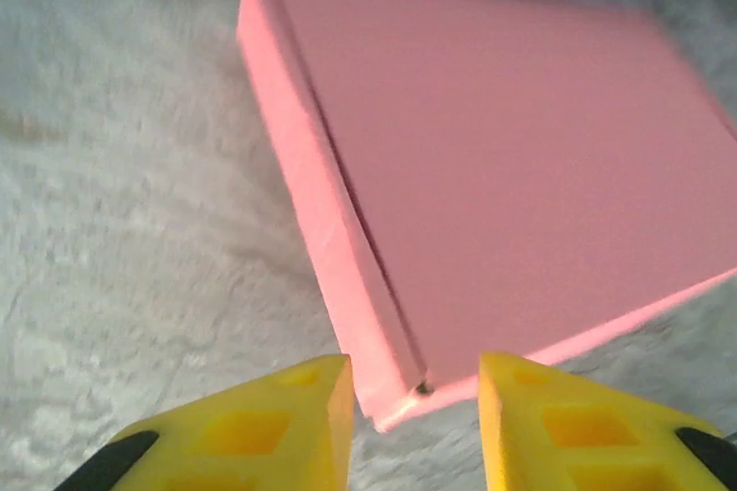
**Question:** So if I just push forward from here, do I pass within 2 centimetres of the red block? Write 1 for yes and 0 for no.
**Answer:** 0

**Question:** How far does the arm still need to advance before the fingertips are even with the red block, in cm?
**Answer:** 7.4 centimetres

